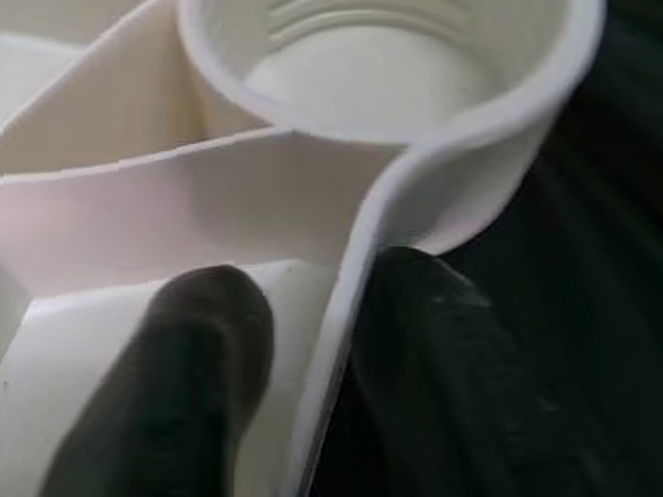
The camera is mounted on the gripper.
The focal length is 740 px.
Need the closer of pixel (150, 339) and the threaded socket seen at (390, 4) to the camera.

Pixel (150, 339) is nearer.

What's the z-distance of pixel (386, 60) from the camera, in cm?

Depth: 13.9 cm.

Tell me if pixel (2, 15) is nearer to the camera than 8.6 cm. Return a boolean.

False

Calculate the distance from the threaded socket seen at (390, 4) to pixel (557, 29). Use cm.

Close to 3.7 cm.

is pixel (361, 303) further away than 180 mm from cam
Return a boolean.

False

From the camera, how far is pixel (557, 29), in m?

It's about 0.115 m away.

